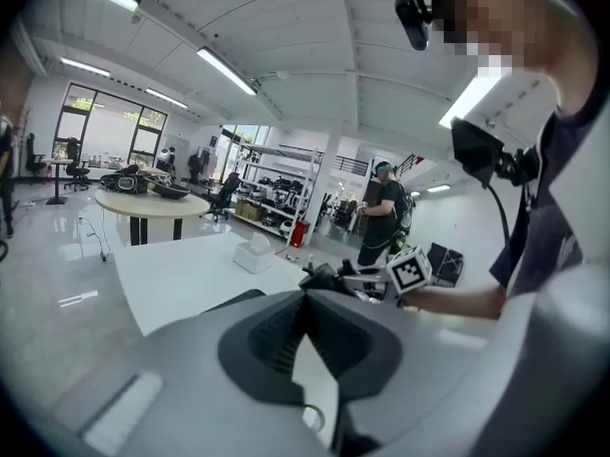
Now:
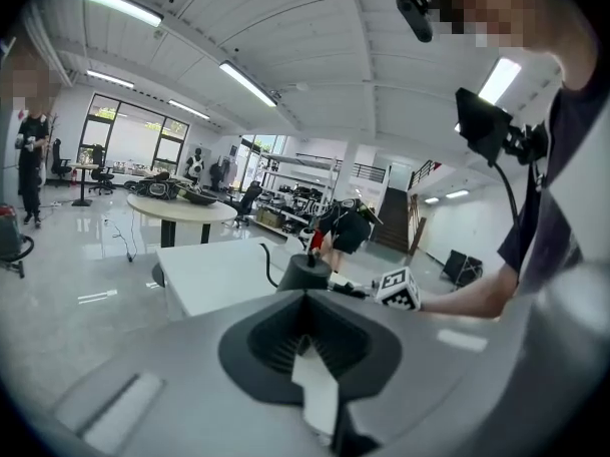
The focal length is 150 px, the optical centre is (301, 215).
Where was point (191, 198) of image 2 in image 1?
[161, 192]
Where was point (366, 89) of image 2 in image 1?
[349, 79]
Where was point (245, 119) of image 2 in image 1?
[225, 108]
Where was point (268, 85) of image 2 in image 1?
[248, 73]
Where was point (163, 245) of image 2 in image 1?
[133, 242]
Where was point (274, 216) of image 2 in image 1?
[254, 210]
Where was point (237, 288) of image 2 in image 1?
[191, 291]
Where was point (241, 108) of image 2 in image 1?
[221, 97]
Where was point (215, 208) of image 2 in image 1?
[187, 202]
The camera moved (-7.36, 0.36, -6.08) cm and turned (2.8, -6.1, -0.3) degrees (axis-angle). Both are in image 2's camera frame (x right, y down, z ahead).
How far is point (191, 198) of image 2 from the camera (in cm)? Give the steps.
In image 1: (161, 192)
Lens distortion: too large to triangulate
Depth ≈ 118.3 cm
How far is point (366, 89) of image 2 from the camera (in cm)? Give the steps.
In image 1: (349, 79)
Lens distortion: too large to triangulate
Depth ≈ 155.5 cm
